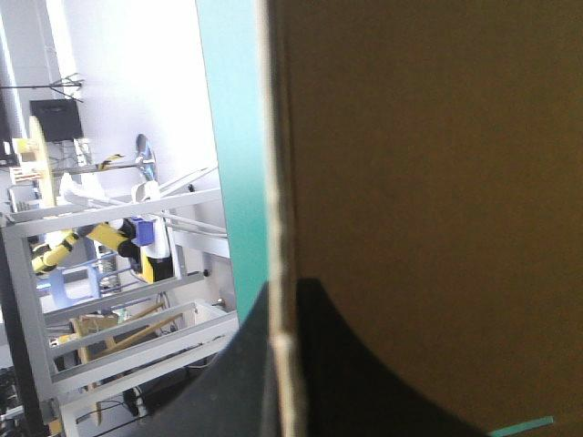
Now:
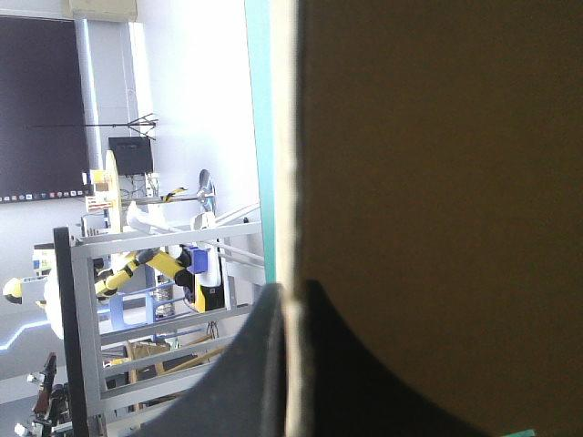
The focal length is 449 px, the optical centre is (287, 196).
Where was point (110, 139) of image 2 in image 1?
[32, 103]
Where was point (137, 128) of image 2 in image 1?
[60, 90]
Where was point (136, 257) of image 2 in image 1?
[74, 230]
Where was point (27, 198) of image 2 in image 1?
out of view
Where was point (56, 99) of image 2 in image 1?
out of view
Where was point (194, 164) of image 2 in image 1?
[129, 127]
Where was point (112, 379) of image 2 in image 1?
[60, 357]
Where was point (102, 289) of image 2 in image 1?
[40, 266]
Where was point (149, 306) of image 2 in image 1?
[93, 278]
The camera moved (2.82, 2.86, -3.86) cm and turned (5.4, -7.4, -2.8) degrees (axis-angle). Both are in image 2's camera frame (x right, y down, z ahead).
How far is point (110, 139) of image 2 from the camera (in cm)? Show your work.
Same point in image 1: (32, 103)
Lens distortion: small
Corrected for the turn = (32, 103) rotated by (-5.4, 7.4, 2.8) degrees = (110, 141)
Shift in y = 141 − 139 = 2 px, too small to triangulate
Depth ≈ 526.0 cm
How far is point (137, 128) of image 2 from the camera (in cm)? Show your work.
Same point in image 1: (60, 90)
Lens distortion: small
Corrected for the turn = (60, 90) rotated by (-5.4, 7.4, 2.8) degrees = (136, 129)
Shift in x = 136 − 137 = -1 px, too small to triangulate
Depth ≈ 543.4 cm
